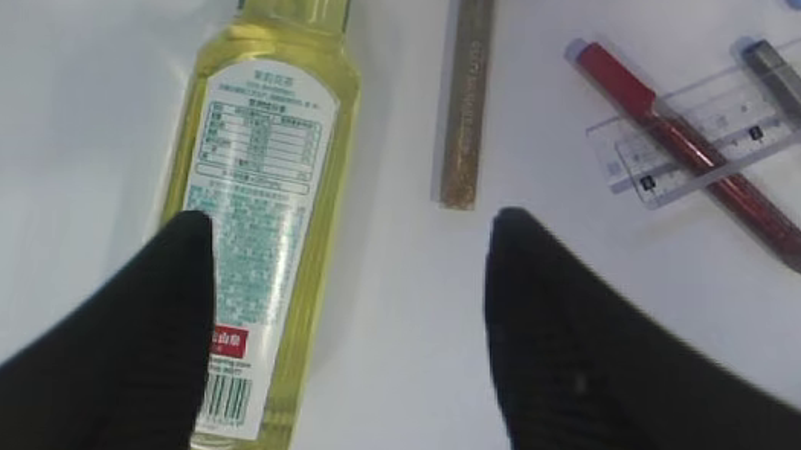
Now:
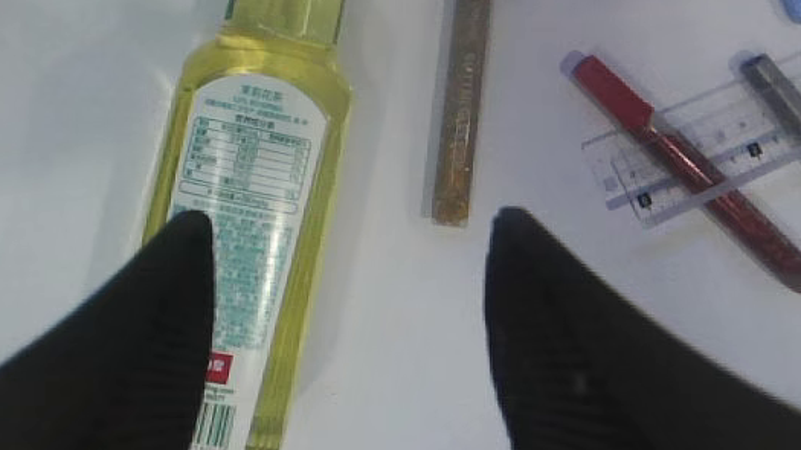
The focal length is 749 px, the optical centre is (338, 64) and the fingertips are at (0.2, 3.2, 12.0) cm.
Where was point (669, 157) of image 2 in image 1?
[671, 141]
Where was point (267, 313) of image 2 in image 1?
[281, 290]
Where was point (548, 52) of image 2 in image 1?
[552, 39]
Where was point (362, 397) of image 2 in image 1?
[373, 378]
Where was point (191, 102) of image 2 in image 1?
[206, 88]
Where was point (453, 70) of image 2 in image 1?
[459, 58]
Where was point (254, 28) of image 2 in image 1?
[266, 17]
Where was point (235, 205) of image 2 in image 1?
[249, 186]
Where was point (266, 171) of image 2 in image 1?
[279, 153]
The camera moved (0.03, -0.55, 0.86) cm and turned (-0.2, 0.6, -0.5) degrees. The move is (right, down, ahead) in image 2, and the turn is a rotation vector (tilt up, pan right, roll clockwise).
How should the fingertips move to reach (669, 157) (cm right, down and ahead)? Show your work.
In image 1: (671, 141)
Lens distortion: small
With the camera's turn undone = (671, 141) rotated by (0.2, -0.6, 0.5) degrees = (661, 141)
Disparity in y = 141 - 157 = -16 px
Pixels from centre = 141 - 64 = 77 px
Depth = (focal length * move down - pixels from centre * move ahead) / disparity = (749 * (-0.55) - 77 * 0.86) / (-16) = (-411.95 - 66.22) / (-16) = -478.17 / (-16) = 29.9 cm
Right of the camera = (x - centre x) * depth / focal length = (669 - 338) * 29.9 / 749 = 13.2 cm
Down from the camera = (y - centre y) * depth / focal length = (157 - 64) * 29.9 / 749 = 3.7 cm
From the fingertips = (right, down, depth) - fingertips = (13.2, 3.7, 29.9) - (0.2, 3.2, 12.0) = (13.0, 0.5, 17.9) cm
Is that point where the fingertips would close? no
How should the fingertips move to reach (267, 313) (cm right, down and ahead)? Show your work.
In image 1: (281, 290)
Lens distortion: small
With the camera's turn undone = (281, 290) rotated by (0.2, -0.6, 0.5) degrees = (271, 287)
Disparity in y = 287 - 313 = -26 px
Pixels from centre = 287 - 64 = 223 px
Depth = (focal length * move down - pixels from centre * move ahead) / disparity = (749 * (-0.55) - 223 * 0.86) / (-26) = (-411.95 - 191.78) / (-26) = -603.73 / (-26) = 23.2 cm
Right of the camera = (x - centre x) * depth / focal length = (267 - 338) * 23.2 / 749 = -2.2 cm
Down from the camera = (y - centre y) * depth / focal length = (313 - 64) * 23.2 / 749 = 7.7 cm
From the fingertips = (right, down, depth) - fingertips = (-2.2, 7.7, 23.2) - (0.2, 3.2, 12.0) = (-2.4, 4.5, 11.2) cm
Is that point where the fingertips would close? no
